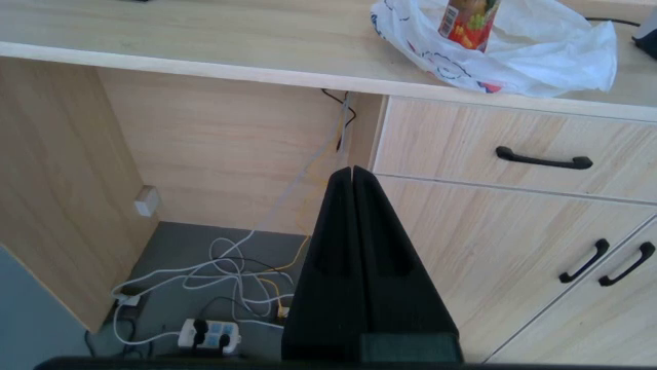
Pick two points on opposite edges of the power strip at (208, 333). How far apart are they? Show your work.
Actual size ≈ 8.0 cm
Edge pixels: (207, 348), (210, 321)
Size in pixels = √((210 - 207)² + (348 - 321)²) = 27 px
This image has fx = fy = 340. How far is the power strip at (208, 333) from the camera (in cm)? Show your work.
Depth = focal length × actual size / size in pixels = 340 × 8.0 / 27 = 100.7 cm
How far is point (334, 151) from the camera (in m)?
1.06
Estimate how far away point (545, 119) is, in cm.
43.2
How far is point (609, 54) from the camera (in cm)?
34.3
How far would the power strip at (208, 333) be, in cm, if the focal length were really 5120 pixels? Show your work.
Depth = focal length × actual size / size in pixels = 5120 × 8.0 / 27 = 1517.0 cm
